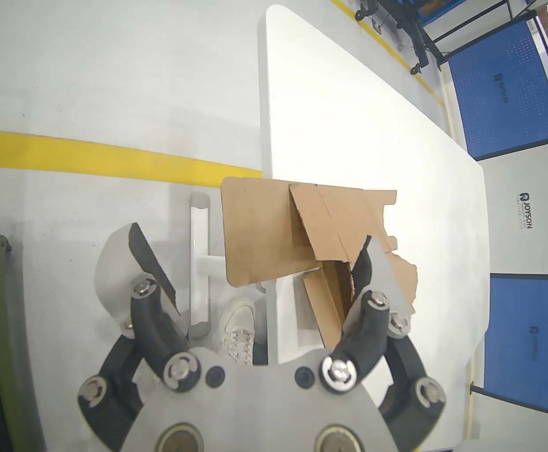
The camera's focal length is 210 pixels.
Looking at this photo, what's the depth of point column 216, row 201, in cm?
78.6 cm from the camera.

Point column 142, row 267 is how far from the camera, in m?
Depth: 0.087 m.

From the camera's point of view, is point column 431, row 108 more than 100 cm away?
yes

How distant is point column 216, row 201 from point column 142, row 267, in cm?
It's about 72.5 cm.

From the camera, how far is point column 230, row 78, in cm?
Estimated at 88.3 cm.

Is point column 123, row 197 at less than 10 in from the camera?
no

